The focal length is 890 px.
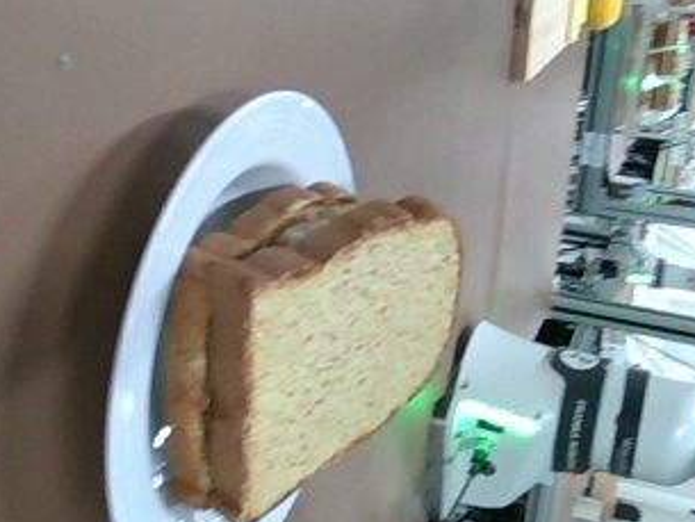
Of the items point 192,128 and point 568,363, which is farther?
point 568,363

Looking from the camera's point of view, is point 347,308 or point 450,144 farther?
point 450,144

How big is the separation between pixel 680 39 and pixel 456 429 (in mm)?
1597

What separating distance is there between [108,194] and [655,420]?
691mm

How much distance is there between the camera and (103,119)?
0.991ft

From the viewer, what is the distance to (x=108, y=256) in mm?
319

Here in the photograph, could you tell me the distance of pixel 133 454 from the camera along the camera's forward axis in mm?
298

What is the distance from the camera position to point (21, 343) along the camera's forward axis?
11.07 inches

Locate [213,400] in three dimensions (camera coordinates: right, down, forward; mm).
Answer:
(-51, 53, 332)

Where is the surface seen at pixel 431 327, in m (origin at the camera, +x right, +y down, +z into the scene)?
(0.039, 0.031, 0.416)

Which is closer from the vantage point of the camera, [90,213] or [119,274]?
[90,213]

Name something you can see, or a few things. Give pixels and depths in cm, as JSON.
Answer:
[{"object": "plate", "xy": [146, 493], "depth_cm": 31.4}]

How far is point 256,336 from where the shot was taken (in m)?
0.311

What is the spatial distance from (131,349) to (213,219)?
8.4cm

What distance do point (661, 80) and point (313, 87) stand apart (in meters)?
1.921

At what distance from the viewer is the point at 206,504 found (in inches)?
13.89

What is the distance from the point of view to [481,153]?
873 mm

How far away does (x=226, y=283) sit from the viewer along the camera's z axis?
11.99 inches
